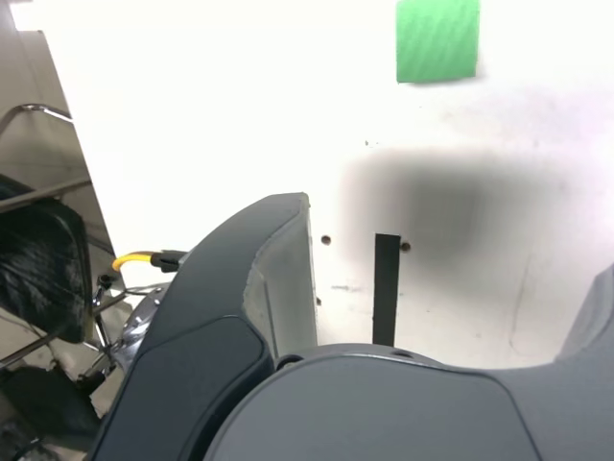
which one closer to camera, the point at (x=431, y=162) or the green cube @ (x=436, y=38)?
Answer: That's the green cube @ (x=436, y=38).
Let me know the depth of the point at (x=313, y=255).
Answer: Maybe 32.5 centimeters.
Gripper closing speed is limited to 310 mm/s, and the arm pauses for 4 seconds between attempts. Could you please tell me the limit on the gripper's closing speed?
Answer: 310 mm/s
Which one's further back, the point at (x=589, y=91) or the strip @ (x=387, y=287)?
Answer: The strip @ (x=387, y=287), it's more distant.
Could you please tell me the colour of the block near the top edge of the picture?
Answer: The block near the top edge is green.
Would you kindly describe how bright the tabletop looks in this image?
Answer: The tabletop is very bright and looks overexposed in places.
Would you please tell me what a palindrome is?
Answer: A palindrome is a word or phrase that reads the same forwards and backwards, such as "level".
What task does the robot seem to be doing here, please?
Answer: The gripper is held open over a table, possibly getting ready to pick something up.
